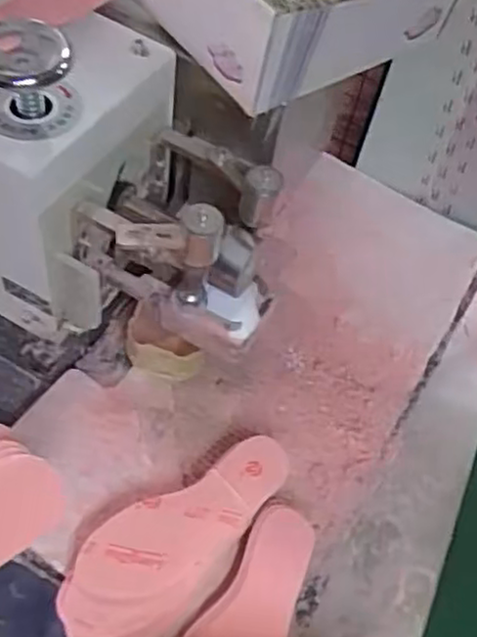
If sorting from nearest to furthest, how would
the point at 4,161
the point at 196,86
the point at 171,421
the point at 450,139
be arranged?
the point at 4,161
the point at 196,86
the point at 171,421
the point at 450,139

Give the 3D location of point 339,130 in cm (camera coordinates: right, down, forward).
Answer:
(15.4, -28.6, 107.8)

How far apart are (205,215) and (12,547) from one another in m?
0.26

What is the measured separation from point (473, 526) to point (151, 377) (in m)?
0.34

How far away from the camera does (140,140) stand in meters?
0.57

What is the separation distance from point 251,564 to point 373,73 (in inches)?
26.92

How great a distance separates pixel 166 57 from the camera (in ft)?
1.81

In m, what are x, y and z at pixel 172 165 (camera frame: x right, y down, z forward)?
(-0.058, -0.135, 0.632)

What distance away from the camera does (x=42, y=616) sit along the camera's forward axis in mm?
600

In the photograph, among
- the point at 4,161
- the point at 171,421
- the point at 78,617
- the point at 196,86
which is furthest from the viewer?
the point at 171,421

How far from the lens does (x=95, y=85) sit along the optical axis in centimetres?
52.4

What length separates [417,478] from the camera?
2.239 feet

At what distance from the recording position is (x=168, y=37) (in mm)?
574

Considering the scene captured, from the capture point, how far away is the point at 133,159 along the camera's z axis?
23.41 inches

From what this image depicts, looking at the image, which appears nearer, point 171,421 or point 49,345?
point 49,345

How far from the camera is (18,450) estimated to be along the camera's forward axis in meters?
0.51

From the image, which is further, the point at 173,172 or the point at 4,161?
the point at 173,172

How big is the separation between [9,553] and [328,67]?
0.43 m

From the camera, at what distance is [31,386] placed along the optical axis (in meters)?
0.71

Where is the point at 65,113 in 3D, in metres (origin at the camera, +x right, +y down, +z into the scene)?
(-0.121, -0.144, 0.501)

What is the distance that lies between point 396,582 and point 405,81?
49.2 centimetres

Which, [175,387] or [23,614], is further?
[175,387]

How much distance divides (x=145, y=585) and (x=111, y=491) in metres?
0.10
